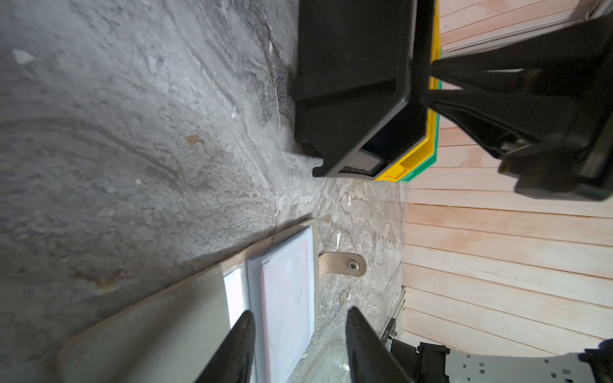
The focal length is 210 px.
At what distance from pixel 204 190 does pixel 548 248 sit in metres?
0.873

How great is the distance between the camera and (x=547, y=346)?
58.9cm

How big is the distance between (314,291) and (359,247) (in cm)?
14.2

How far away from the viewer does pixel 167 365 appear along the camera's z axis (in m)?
0.095

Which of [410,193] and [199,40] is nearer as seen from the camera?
[199,40]

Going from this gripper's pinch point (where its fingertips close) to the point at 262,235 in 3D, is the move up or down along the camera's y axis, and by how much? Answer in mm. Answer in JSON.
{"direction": "up", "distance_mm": 27}

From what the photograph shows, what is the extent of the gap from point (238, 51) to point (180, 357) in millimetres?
147

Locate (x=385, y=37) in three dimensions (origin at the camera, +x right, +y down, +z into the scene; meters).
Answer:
(0.048, -0.083, 0.119)

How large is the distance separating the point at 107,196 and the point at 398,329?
0.804 meters

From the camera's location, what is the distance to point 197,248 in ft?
0.350

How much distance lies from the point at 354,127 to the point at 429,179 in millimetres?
730

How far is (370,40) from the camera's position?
0.410ft

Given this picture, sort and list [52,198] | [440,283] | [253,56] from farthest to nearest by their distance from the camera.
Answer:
[440,283] → [253,56] → [52,198]

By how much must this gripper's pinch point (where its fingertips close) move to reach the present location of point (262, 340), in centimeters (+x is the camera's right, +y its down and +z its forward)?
(-2.2, 3.1, 3.8)

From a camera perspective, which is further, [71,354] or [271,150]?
[271,150]

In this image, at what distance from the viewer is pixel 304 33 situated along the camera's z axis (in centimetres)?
15.8

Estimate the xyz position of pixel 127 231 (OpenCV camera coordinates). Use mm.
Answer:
(-66, 12, 82)

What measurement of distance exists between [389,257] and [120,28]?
0.526 m

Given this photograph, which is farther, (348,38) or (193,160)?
(348,38)

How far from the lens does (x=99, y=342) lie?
0.076m

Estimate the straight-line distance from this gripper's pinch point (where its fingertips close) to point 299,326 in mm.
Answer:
84

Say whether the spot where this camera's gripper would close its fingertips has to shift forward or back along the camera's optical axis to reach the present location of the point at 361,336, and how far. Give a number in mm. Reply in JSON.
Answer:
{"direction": "back", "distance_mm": 20}

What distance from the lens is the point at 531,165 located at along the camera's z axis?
152 mm

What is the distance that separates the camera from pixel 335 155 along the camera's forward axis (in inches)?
5.46

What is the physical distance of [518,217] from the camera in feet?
2.012

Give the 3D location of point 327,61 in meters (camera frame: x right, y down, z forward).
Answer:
(0.019, -0.086, 0.145)

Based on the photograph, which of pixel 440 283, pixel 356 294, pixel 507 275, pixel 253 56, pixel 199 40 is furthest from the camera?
pixel 440 283
